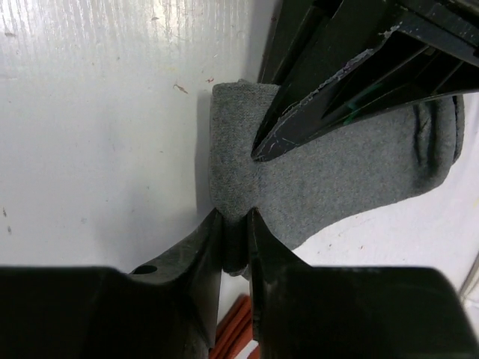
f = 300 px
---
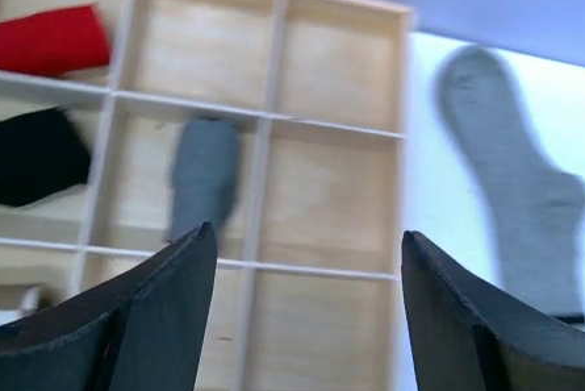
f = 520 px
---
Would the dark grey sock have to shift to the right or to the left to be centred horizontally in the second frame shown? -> left
